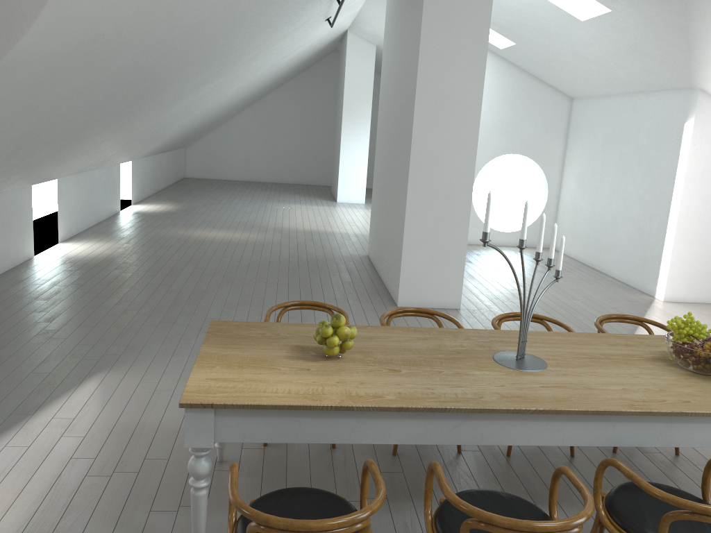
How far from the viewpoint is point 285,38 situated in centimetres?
935

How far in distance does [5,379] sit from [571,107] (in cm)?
936

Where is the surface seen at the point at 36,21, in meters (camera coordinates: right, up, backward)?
(-1.58, 1.12, -3.04)

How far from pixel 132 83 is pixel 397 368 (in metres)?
4.21

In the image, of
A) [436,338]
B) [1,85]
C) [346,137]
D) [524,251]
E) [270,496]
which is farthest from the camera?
[346,137]

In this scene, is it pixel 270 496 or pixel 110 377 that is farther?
pixel 110 377

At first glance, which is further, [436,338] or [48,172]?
[48,172]

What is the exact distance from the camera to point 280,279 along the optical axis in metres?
7.52

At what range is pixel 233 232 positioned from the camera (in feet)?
34.2

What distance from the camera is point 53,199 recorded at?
21.2 metres

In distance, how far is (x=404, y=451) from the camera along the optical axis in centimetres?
369

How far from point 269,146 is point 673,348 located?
16872mm

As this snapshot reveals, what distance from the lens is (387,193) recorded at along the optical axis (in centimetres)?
777

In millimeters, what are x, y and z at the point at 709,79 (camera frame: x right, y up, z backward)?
(3953, 1881, -6864)

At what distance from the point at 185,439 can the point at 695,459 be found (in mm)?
3184

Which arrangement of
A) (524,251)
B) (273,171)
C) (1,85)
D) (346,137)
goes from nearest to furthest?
(1,85)
(524,251)
(346,137)
(273,171)

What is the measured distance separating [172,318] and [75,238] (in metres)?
4.12

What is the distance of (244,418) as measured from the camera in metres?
2.46

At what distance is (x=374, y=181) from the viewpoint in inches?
352

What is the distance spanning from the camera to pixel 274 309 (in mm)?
3951

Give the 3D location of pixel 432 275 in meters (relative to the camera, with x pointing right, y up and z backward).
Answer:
(0.83, -0.29, -6.68)

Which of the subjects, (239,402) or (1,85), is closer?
(239,402)

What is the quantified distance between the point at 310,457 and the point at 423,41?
4296mm
